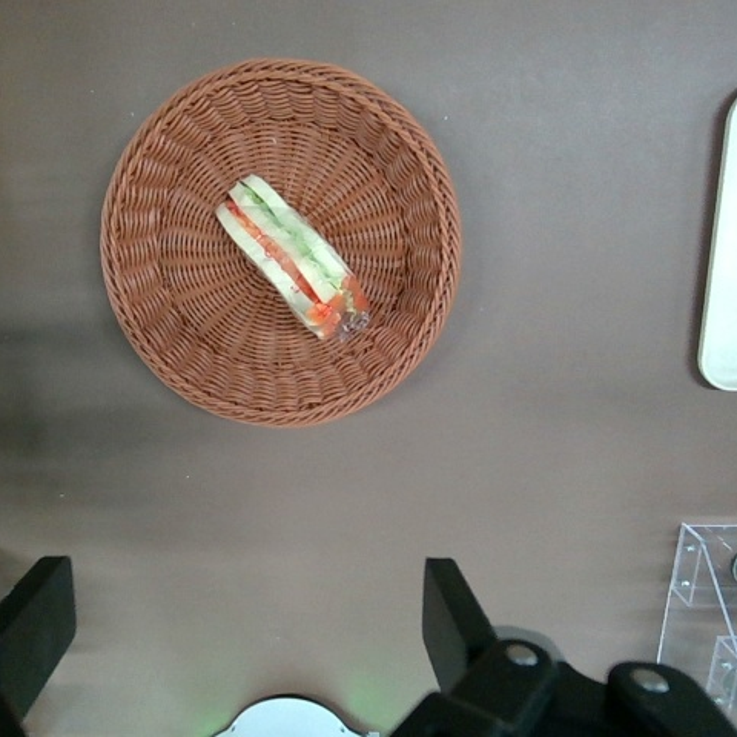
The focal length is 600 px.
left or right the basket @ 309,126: Right.
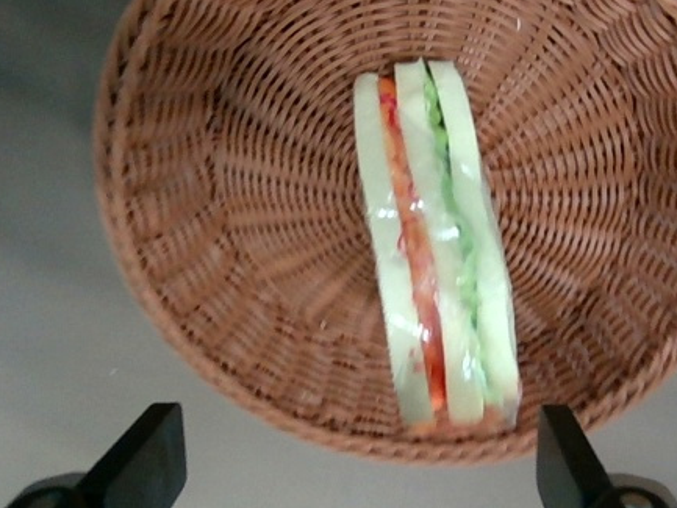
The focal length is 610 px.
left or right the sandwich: Right.
